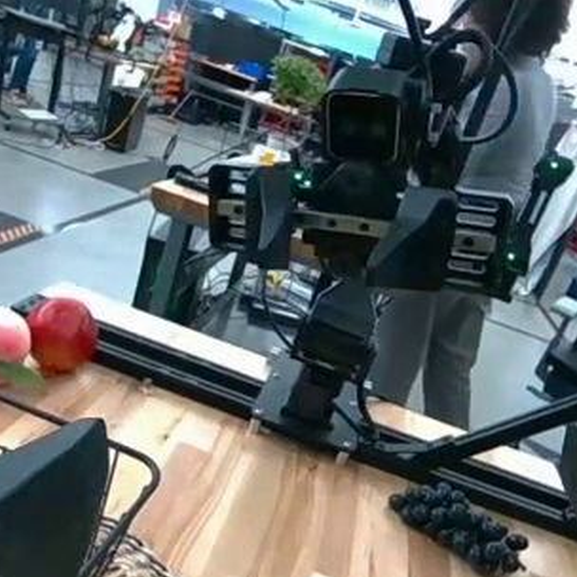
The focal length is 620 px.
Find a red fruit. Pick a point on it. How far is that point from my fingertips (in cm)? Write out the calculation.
Where the fingertips would meet: at (349, 452), depth ~ 11.0 cm
Red fruit: at (63, 323), depth ~ 67.2 cm
Forward = object depth - fingertip depth = 67.2 - 11.0 = 56.2 cm
Right of the fingertips ~ -26.1 cm
Down from the fingertips ~ -4.2 cm
Distance = sqrt(forward**2 + right**2 + down**2) = sqrt(56.2**2 + (-26.1)**2 + (-4.2)**2) = 62.1 cm
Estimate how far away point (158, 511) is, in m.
0.548
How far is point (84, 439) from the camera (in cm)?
9.4
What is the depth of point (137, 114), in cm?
538.8
